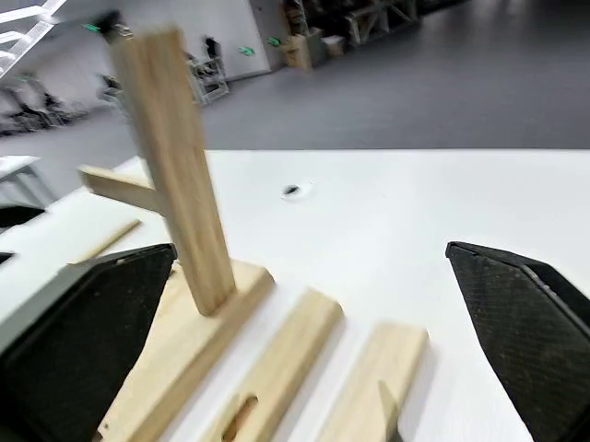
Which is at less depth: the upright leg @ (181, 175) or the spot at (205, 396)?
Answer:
The upright leg @ (181, 175)
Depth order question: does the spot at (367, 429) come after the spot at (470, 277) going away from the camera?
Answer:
Yep
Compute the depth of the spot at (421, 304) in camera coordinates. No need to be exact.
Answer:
Around 24 centimetres
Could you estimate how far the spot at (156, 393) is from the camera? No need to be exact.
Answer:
Around 22 centimetres
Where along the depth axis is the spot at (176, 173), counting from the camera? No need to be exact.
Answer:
Around 18 centimetres
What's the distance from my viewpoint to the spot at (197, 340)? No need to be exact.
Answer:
Around 24 centimetres
